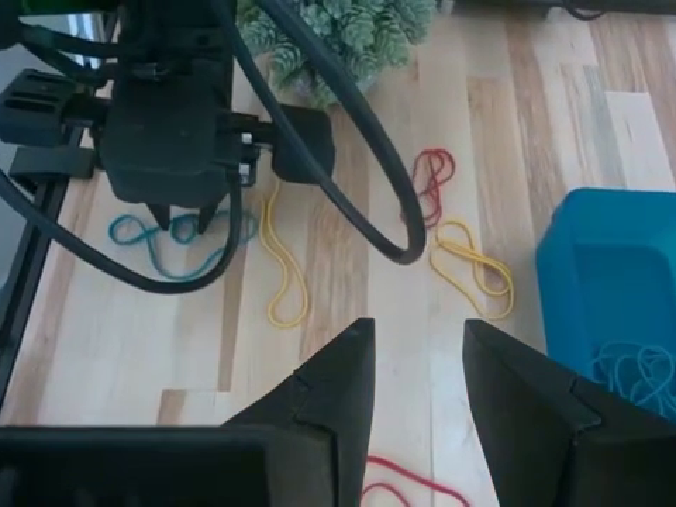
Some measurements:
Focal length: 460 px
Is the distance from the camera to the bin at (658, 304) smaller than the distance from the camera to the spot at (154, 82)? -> No.
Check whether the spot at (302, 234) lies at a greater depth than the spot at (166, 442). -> Yes.
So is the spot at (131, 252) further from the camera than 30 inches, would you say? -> No.
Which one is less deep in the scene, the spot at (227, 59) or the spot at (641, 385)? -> The spot at (227, 59).
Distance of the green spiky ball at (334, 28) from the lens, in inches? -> Roughly 11 inches.
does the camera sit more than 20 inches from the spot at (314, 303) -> No.
